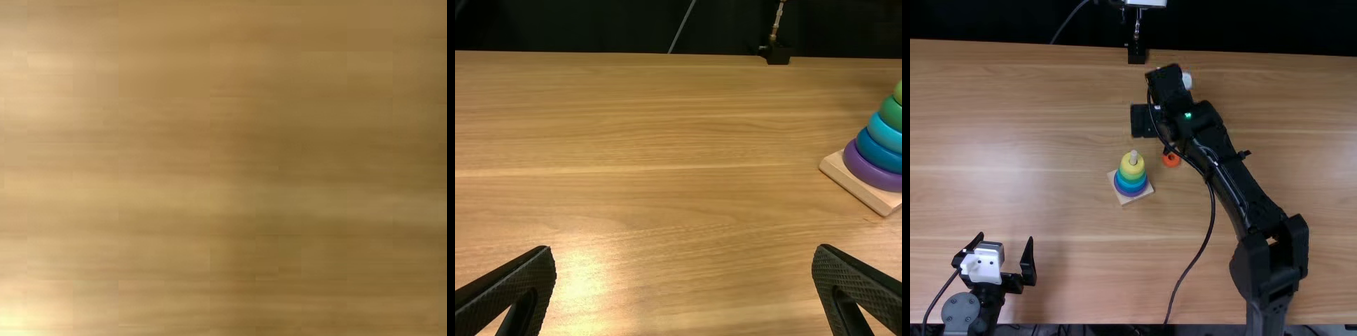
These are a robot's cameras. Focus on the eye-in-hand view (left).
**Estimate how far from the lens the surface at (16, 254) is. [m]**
approximately 0.219 m

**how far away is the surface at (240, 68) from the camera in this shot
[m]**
approximately 0.227 m

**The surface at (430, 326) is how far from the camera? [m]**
approximately 0.218 m

